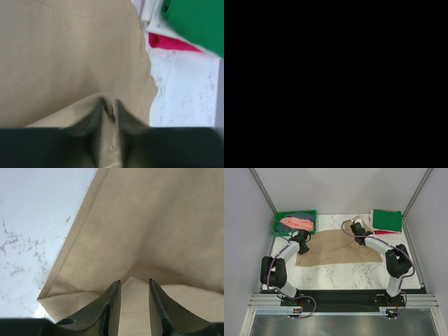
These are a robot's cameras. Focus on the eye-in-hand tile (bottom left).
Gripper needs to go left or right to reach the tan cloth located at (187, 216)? right
